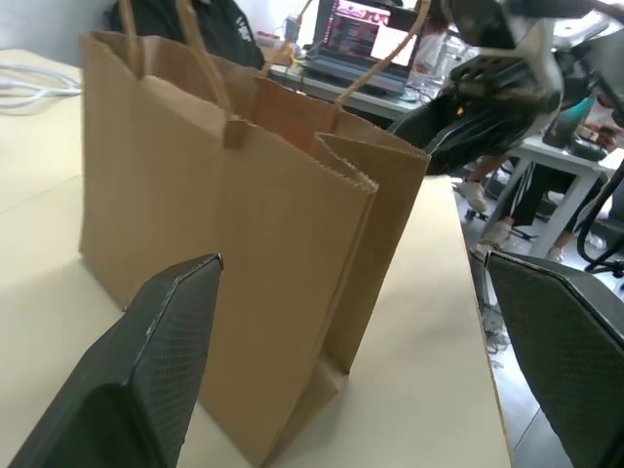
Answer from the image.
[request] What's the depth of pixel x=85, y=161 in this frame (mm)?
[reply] 255
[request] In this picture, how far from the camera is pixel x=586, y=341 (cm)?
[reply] 7
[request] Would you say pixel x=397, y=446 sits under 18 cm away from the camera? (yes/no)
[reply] no
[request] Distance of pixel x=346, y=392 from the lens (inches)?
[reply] 10
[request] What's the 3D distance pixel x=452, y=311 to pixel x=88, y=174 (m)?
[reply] 0.32
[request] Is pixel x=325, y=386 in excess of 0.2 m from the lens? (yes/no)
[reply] yes
